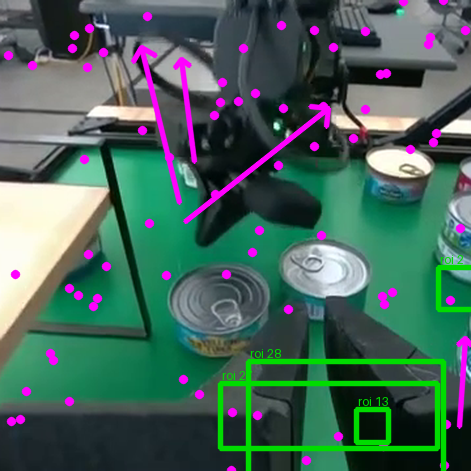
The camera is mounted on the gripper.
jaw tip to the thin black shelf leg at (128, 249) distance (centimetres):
23.3
